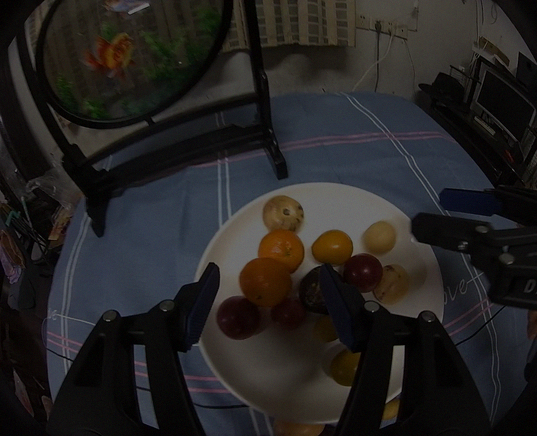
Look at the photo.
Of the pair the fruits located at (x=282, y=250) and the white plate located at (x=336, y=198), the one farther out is the white plate.
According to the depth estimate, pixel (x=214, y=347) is 15.1 centimetres from the camera.
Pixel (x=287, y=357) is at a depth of 15.8 centimetres.
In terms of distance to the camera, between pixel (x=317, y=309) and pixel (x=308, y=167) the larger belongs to pixel (x=308, y=167).
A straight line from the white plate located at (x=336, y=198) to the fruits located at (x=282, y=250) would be 10.1 centimetres long.
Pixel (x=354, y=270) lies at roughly 17.0 centimetres from the camera.
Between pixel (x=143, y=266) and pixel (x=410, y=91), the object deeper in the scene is pixel (x=410, y=91).
